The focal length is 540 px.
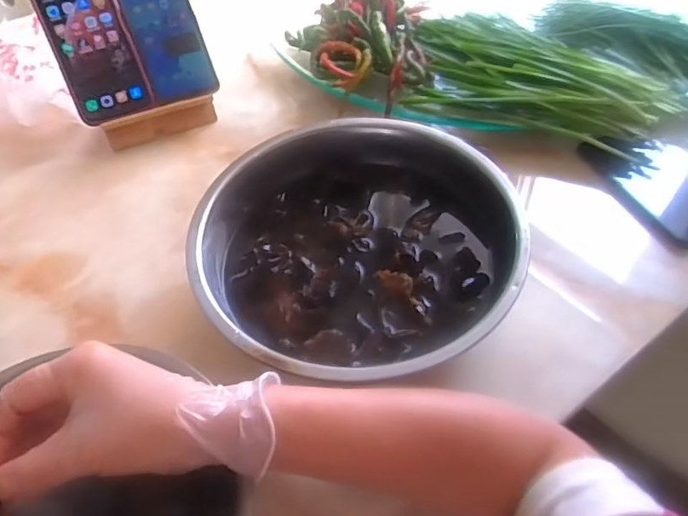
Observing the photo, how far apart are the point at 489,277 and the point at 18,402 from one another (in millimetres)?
325

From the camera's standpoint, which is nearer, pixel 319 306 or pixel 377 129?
pixel 319 306

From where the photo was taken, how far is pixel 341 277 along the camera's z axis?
0.439 metres

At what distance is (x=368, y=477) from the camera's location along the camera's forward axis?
12.49 inches

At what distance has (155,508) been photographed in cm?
41.7

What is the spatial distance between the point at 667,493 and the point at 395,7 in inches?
47.75

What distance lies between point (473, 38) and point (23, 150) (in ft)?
1.838

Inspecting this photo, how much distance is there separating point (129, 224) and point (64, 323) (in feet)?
0.384

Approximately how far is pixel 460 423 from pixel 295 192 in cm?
26.8

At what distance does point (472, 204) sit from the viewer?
0.516m

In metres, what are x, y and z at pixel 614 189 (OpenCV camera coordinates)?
(0.274, -0.069, 0.534)

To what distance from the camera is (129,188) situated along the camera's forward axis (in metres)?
0.582

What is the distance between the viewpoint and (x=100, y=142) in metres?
0.640

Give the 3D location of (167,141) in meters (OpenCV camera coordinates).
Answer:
(-0.208, -0.138, 0.637)

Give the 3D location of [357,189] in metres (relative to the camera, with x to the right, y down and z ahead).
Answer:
(0.013, -0.064, 0.499)

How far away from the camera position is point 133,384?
272mm

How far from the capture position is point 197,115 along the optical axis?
633 mm

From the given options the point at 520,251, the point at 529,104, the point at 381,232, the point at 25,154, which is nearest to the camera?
the point at 520,251

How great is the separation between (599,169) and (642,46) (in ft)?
0.584

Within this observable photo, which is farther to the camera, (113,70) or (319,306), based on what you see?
(113,70)

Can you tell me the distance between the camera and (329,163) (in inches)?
20.10

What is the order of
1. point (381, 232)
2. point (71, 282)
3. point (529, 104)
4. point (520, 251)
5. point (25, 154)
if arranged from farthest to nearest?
point (25, 154), point (529, 104), point (71, 282), point (381, 232), point (520, 251)

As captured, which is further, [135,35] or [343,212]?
[135,35]
